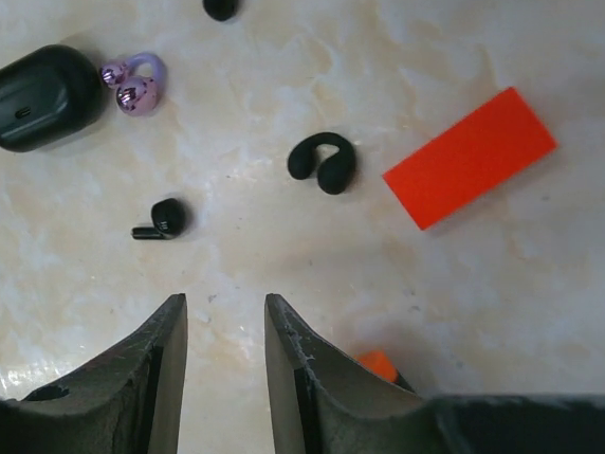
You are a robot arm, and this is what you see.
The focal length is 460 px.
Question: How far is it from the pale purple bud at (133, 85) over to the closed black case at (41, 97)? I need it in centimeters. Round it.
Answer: 4 centimeters

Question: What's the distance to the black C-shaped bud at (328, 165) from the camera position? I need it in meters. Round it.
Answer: 0.18 meters

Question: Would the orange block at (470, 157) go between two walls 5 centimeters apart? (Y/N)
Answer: Y

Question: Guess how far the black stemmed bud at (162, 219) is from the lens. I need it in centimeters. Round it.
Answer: 21 centimeters

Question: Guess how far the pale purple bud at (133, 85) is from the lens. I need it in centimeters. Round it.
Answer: 20 centimeters

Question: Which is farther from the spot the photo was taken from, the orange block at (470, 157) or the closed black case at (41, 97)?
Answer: The closed black case

